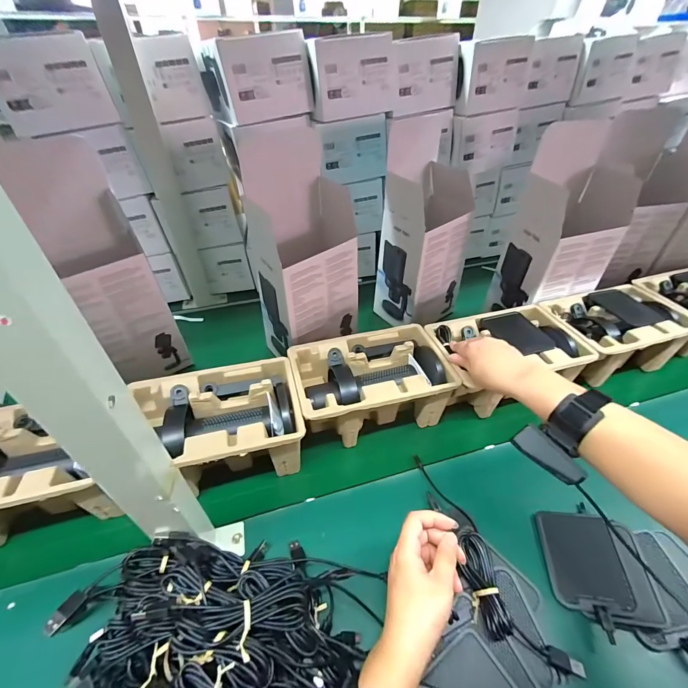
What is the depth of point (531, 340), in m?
0.52
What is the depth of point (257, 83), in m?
0.55
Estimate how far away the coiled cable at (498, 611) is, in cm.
33.6
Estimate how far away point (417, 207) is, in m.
0.60
